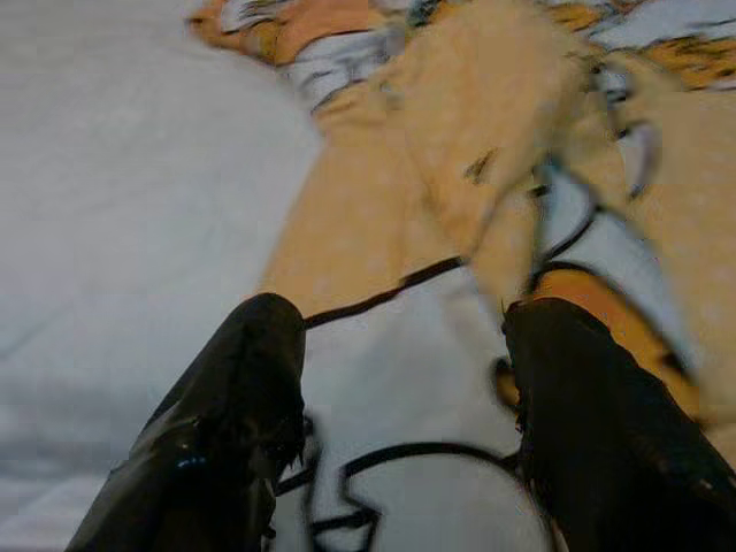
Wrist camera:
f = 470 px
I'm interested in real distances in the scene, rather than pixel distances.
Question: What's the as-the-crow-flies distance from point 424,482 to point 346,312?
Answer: approximately 87 mm

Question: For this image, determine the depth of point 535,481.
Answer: approximately 96 mm

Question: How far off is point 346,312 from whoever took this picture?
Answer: approximately 236 mm

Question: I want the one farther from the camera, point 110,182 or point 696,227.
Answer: point 110,182

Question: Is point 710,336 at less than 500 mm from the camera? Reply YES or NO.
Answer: YES

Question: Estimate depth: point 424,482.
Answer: approximately 205 mm

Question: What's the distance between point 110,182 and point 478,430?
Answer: approximately 375 mm

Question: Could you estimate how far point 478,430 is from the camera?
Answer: approximately 200 mm

